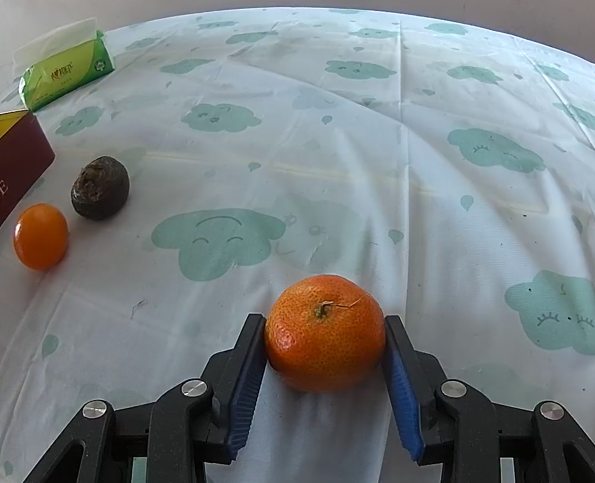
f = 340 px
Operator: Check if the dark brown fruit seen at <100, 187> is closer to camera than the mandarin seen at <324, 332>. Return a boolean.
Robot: false
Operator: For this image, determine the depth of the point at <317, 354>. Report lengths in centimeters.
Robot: roughly 9.7 centimeters
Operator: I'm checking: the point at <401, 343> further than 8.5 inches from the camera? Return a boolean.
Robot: false
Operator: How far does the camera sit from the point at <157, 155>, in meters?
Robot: roughly 0.217 meters
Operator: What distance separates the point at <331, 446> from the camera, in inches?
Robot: roughly 4.0 inches
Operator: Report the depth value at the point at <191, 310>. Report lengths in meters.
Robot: roughly 0.141 meters
